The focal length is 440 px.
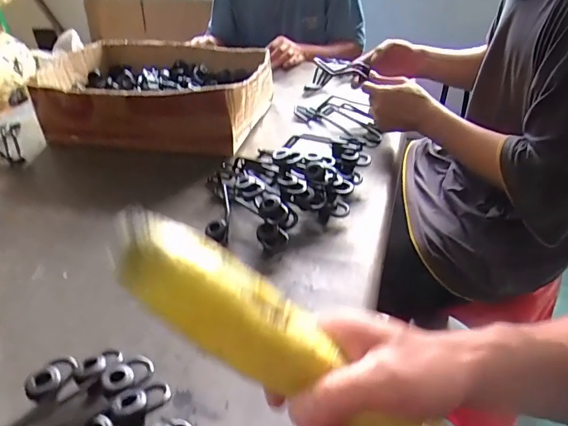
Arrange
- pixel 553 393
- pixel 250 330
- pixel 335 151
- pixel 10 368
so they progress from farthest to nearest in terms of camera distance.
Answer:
pixel 335 151, pixel 10 368, pixel 553 393, pixel 250 330

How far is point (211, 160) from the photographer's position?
2.739 ft

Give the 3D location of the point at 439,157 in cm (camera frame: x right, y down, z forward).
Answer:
(37.3, -13.3, 105.5)

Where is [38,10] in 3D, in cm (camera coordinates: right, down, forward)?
(-128.6, -106.1, 229.6)

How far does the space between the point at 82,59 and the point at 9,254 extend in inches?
21.19

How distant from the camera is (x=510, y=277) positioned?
0.813 meters

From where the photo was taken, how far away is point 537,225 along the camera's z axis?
2.255 ft

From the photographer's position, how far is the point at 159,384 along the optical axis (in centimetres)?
41.3

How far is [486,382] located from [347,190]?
0.410 m

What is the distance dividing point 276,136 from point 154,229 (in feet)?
2.180

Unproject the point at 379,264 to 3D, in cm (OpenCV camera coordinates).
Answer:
(12.8, 6.8, 58.6)

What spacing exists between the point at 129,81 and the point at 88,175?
0.219 metres

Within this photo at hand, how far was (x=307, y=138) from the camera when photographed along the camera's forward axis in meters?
0.776

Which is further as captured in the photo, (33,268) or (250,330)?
(33,268)

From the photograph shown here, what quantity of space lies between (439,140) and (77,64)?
2.570 ft

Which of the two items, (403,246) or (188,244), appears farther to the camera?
(403,246)

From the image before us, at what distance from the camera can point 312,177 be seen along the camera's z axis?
0.663m

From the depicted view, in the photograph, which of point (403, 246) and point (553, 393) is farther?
point (403, 246)

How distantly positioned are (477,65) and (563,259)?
18.67 inches

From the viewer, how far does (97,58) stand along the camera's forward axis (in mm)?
1000

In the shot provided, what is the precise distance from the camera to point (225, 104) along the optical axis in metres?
0.752

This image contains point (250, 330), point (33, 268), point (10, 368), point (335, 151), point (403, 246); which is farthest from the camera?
point (403, 246)

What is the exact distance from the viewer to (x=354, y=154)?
731 millimetres
